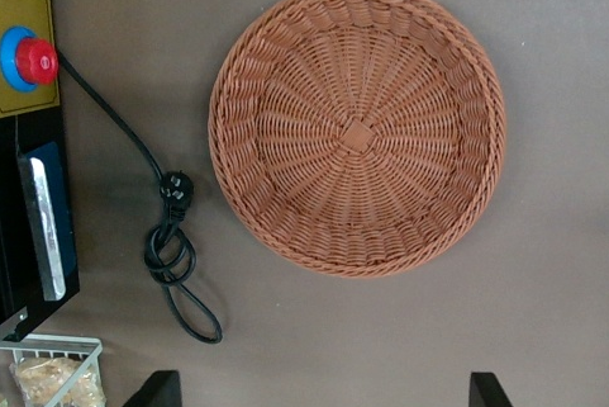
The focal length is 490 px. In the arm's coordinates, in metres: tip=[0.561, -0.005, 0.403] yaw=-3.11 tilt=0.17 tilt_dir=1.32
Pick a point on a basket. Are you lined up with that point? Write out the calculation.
Basket: at (357, 117)
Where the gripper would land: (368, 154)
Error right in the image ≈ -0.011 m
Error up in the image ≈ 0.040 m
Image right, in the arm's axes = (cos(yaw), sin(yaw)) = (cos(-3.11), sin(-3.11)) = (-1.000, -0.032)
Image up, in the arm's axes = (-sin(yaw), cos(yaw)) = (0.032, -1.000)
Move = error right × image right + error up × image up = -0.011 × (-1.000, -0.032) + 0.040 × (0.032, -1.000) = (0.012, -0.040) m
Goal = tip + move = (0.561, -0.005) + (0.012, -0.040) = (0.573, -0.045) m
Length of the move = √(0.012² + (-0.040)²) = 0.042 m
Lined up (within 0.02 m)? 0.042 ≥ 0.02, so no
